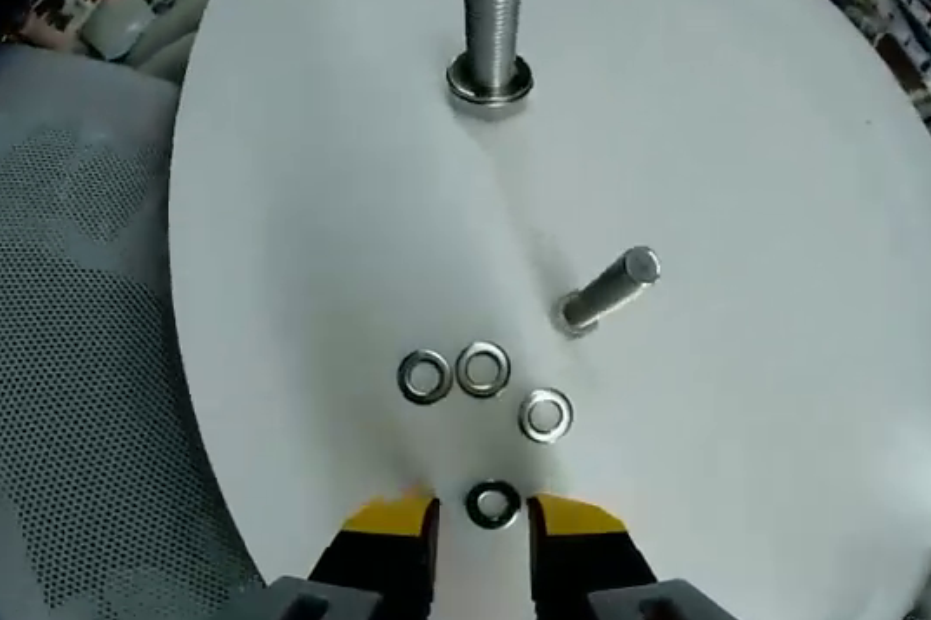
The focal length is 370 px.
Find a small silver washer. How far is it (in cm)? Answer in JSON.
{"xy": [483, 348], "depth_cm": 13.0}
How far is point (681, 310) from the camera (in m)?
0.130
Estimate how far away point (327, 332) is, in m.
0.132
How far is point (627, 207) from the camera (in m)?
0.136
